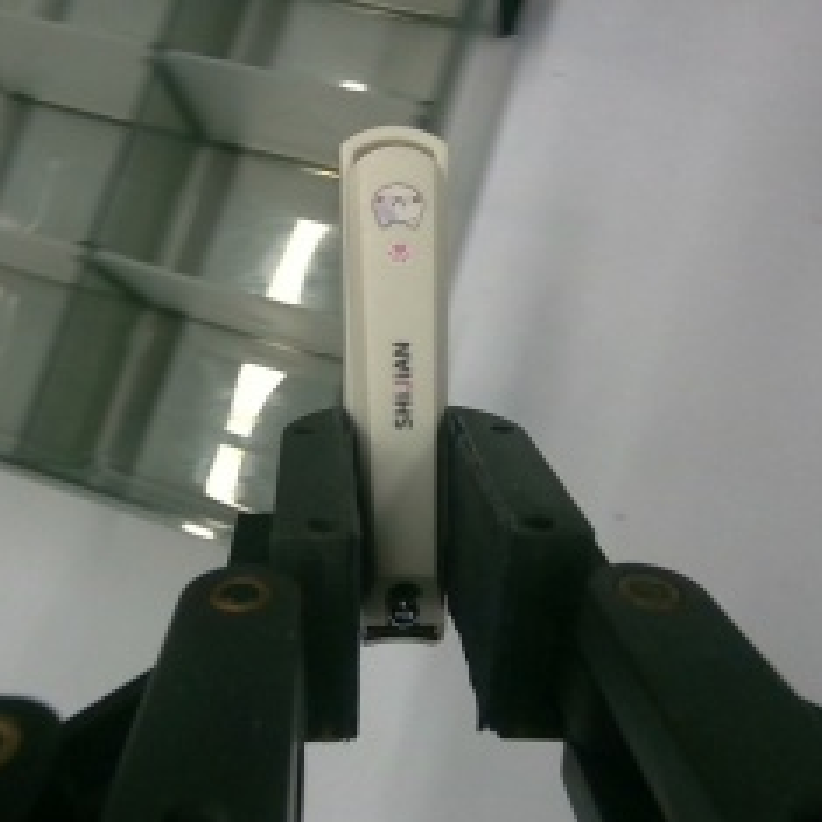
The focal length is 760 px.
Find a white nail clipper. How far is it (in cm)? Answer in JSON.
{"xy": [393, 159], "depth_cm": 9.1}
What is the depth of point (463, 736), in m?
0.185
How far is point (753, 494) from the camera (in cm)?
18.3
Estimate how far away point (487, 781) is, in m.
0.183
